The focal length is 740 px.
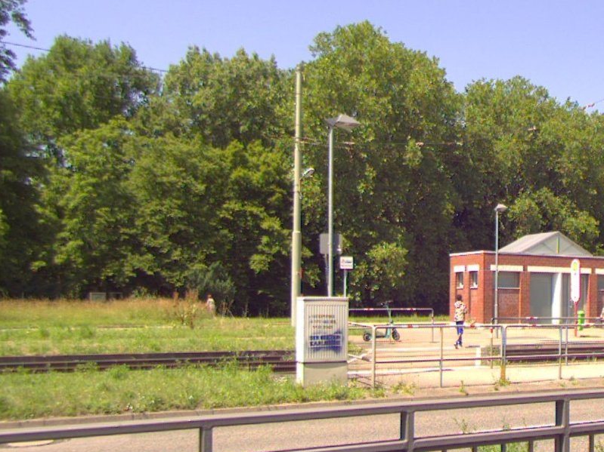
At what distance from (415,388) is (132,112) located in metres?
55.6

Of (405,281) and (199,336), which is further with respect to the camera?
(405,281)

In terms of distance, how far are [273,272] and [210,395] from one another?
44.8m

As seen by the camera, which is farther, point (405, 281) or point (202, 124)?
point (202, 124)

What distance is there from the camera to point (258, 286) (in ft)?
181

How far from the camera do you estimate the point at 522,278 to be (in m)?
32.4

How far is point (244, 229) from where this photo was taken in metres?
55.0

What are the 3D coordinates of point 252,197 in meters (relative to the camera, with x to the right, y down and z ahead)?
(-3.21, -1.85, 53.16)

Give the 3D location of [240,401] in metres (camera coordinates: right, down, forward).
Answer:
(-0.83, 2.36, 10.68)

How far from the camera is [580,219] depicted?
65.0m

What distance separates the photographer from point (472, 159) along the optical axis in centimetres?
6624

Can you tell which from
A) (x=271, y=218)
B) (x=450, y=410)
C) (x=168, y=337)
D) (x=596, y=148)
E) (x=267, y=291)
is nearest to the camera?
(x=450, y=410)

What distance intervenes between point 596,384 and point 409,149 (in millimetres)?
43907

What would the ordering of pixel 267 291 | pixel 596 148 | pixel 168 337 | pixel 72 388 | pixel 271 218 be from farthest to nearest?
1. pixel 596 148
2. pixel 267 291
3. pixel 271 218
4. pixel 168 337
5. pixel 72 388

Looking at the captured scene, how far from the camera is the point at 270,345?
20228mm

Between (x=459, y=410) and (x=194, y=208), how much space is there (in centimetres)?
4431

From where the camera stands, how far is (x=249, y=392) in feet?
36.0

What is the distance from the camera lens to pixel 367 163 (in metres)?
54.2

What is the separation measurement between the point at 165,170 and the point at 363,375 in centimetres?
4132

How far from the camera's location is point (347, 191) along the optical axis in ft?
183

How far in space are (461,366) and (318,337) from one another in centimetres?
407

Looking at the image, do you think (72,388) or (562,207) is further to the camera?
(562,207)

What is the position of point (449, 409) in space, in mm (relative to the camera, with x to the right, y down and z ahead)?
(2083, 2521, 10347)
